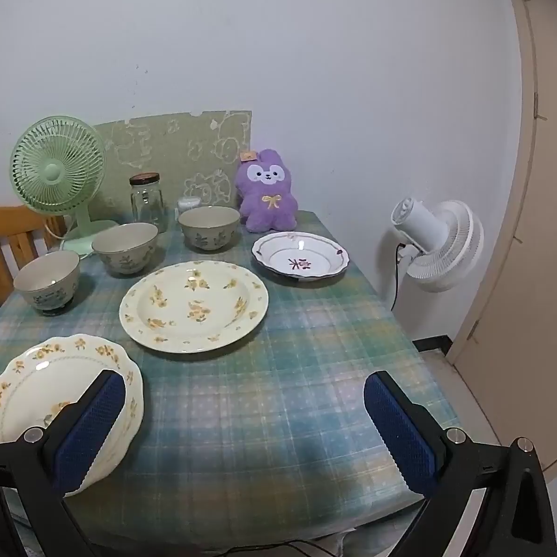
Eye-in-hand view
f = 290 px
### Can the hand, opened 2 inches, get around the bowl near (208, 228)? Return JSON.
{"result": false}

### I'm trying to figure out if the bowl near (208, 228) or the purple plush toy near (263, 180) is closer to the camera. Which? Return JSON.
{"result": "bowl"}

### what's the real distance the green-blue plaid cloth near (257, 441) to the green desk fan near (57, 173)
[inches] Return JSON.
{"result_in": 22.0}

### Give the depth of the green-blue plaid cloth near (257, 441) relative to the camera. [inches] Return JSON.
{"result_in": 10.0}

